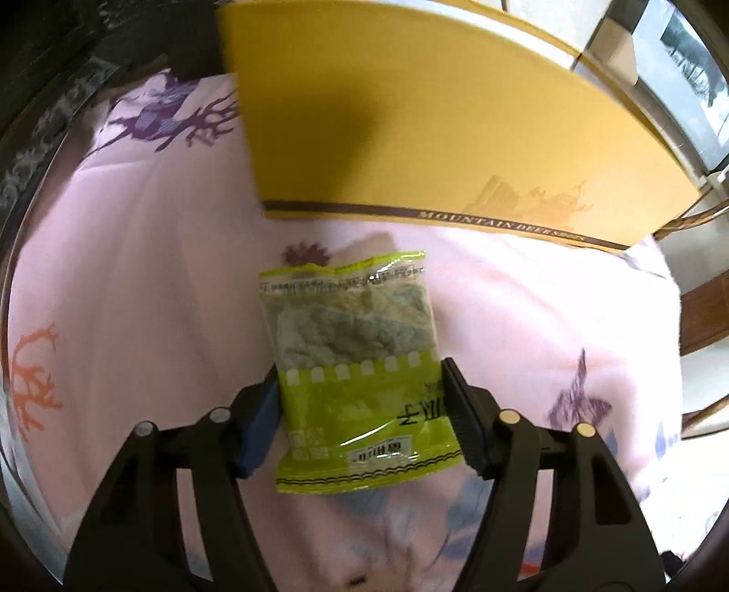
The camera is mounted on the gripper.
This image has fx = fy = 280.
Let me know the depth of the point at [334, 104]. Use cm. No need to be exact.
8 centimeters
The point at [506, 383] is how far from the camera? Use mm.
128 millimeters
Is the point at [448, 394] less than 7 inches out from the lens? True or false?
true
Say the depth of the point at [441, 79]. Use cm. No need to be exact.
7 centimeters
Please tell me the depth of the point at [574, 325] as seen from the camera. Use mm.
147 millimeters
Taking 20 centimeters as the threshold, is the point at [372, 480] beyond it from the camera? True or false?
false
